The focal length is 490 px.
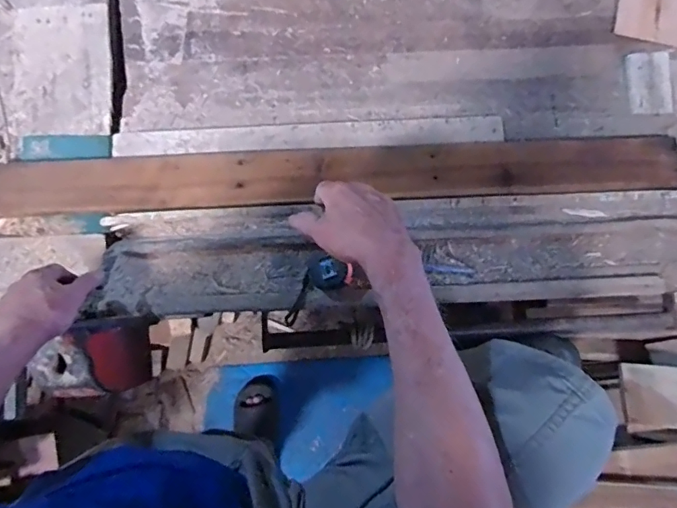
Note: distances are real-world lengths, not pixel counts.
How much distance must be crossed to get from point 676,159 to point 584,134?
0.470 ft

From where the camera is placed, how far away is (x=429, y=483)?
366mm

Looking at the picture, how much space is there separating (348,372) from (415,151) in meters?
0.778

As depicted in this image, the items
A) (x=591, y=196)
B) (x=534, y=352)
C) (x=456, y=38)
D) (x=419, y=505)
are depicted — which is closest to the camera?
(x=419, y=505)

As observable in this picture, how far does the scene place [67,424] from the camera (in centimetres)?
105.0

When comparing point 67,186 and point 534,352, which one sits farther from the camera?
point 67,186

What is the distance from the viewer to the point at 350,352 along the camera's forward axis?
137.1 cm

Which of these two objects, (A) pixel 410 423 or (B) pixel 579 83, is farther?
(B) pixel 579 83

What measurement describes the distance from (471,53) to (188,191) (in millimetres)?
528

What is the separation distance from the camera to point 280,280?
750 millimetres

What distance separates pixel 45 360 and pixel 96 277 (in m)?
0.122

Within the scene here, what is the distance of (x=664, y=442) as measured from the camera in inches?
29.39

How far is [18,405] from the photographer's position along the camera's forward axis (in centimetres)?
88.9

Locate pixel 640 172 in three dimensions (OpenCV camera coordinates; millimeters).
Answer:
(482, -129, 741)

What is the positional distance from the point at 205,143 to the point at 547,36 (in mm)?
614

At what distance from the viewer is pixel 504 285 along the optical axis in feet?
2.396

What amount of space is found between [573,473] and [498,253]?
39.8 centimetres

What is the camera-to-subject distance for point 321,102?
829mm

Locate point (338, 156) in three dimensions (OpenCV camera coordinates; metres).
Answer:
(0.002, -0.155, 0.776)

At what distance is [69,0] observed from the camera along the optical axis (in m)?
0.860

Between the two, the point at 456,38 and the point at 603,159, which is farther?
the point at 456,38

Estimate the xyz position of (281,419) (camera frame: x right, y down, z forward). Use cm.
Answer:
(-16.1, 47.1, 140.7)

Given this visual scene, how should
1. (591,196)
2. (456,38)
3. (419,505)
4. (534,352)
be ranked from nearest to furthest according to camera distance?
(419,505) < (534,352) < (591,196) < (456,38)
